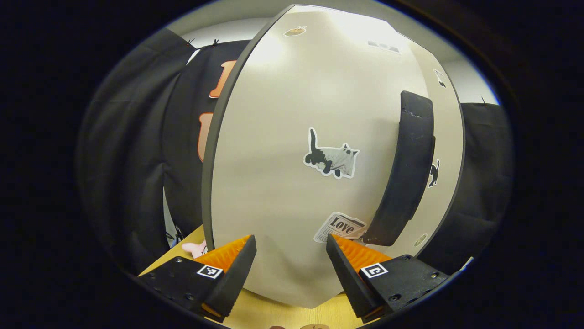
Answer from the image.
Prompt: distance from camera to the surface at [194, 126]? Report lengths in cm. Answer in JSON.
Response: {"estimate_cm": 60.3}

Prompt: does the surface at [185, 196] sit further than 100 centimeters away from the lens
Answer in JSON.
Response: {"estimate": false}

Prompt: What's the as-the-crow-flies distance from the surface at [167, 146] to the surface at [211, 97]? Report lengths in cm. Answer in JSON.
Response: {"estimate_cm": 37.4}

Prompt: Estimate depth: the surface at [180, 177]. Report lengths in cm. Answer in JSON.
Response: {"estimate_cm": 61.5}

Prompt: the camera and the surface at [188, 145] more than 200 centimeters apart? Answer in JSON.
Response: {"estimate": false}

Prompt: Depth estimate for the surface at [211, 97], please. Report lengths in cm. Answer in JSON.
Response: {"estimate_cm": 57.9}

